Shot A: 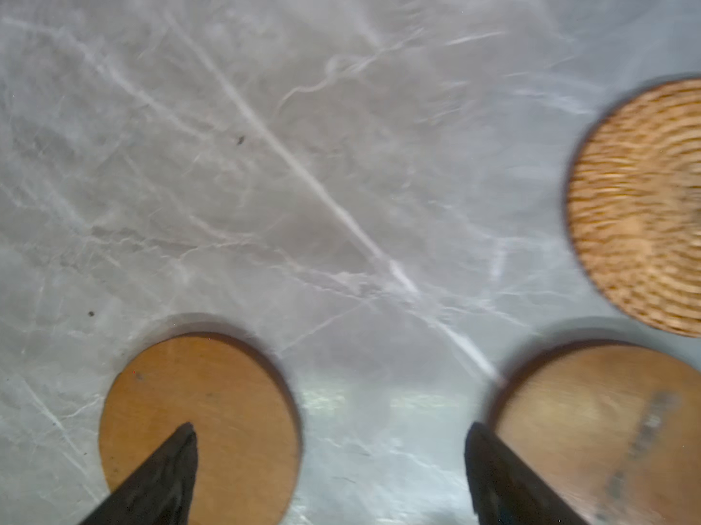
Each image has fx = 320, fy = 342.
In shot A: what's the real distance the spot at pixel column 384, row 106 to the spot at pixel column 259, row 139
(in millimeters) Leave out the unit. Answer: 67
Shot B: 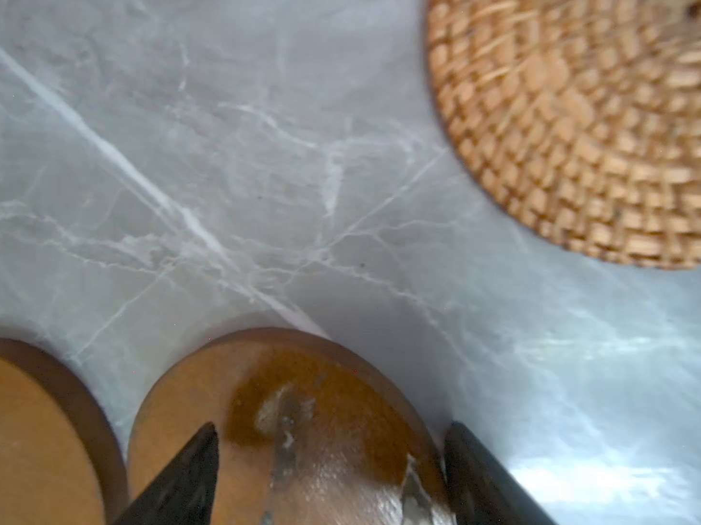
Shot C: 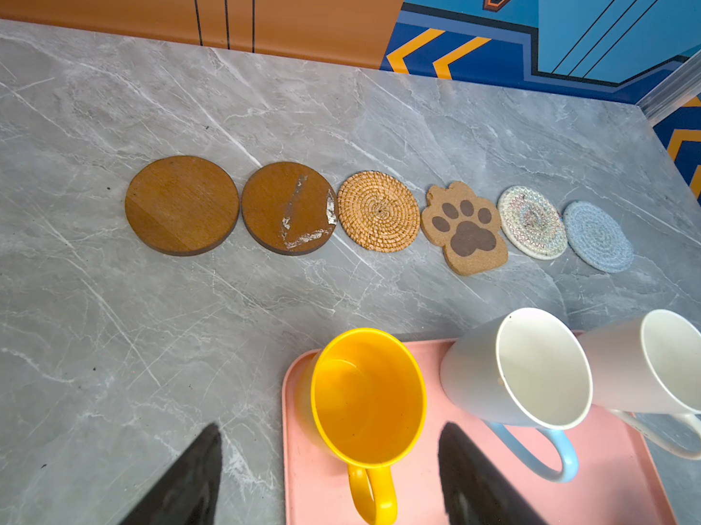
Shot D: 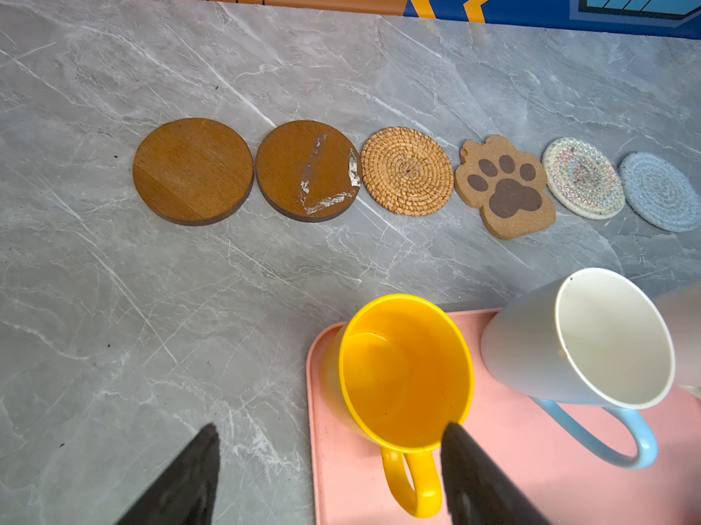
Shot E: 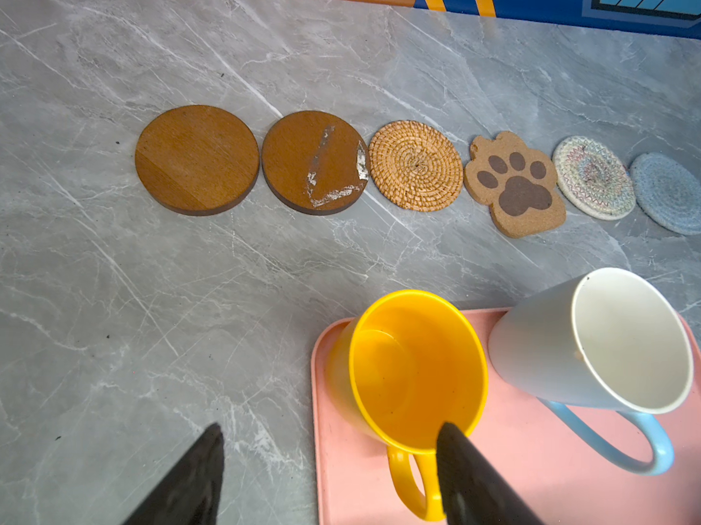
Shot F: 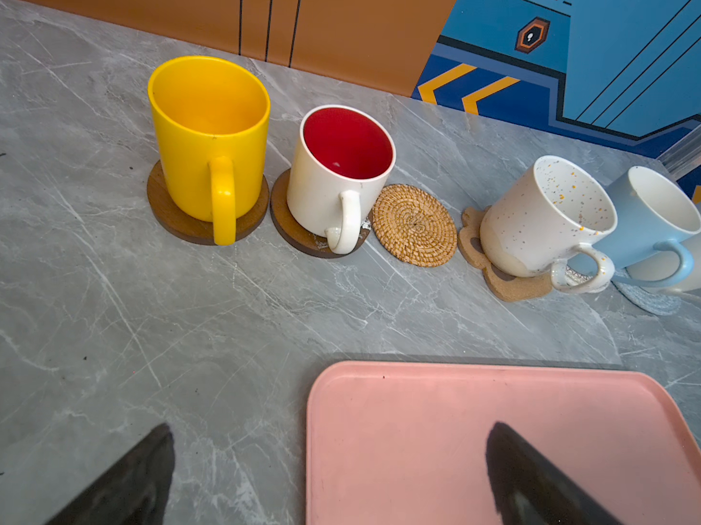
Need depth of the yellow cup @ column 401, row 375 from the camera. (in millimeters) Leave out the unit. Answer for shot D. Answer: 273
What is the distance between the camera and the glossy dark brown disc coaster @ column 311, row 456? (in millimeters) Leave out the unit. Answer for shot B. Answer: 91
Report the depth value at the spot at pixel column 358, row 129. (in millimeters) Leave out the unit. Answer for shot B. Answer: 92
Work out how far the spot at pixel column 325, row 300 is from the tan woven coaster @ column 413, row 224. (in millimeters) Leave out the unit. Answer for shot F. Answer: 141
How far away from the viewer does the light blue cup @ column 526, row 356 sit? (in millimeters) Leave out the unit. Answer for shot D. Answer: 242
